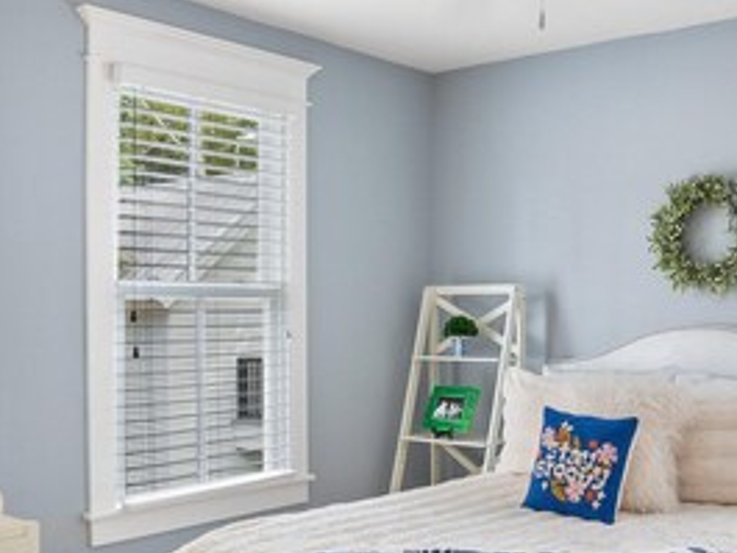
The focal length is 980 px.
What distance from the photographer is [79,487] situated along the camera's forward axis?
3744mm

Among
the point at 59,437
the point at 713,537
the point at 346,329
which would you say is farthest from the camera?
the point at 346,329

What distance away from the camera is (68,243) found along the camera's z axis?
377 centimetres

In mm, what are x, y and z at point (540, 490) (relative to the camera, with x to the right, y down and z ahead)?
(579, 724, 3236)

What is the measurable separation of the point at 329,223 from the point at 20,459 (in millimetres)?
1665

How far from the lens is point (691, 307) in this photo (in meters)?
4.02

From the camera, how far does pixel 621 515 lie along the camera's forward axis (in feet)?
10.2

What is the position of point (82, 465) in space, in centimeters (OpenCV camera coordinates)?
(-100, 69, 375)

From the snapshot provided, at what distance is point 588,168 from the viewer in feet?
14.6

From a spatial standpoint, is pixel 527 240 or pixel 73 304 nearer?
pixel 73 304

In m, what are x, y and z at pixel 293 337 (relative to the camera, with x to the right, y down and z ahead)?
(-0.31, 0.27, 4.42)

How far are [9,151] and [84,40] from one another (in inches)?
19.8

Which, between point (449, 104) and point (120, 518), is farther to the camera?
point (449, 104)

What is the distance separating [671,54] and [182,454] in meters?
2.63

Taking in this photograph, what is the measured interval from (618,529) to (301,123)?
7.86 feet

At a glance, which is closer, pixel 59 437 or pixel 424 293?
pixel 59 437

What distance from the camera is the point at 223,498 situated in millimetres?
4109

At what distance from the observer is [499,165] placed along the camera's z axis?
4.85m

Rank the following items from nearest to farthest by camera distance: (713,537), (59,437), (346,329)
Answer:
(713,537), (59,437), (346,329)

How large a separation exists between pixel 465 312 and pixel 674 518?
2015 millimetres

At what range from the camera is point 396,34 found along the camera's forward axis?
448cm

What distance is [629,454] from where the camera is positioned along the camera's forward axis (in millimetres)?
3156

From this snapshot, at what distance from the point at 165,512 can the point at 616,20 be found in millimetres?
2690
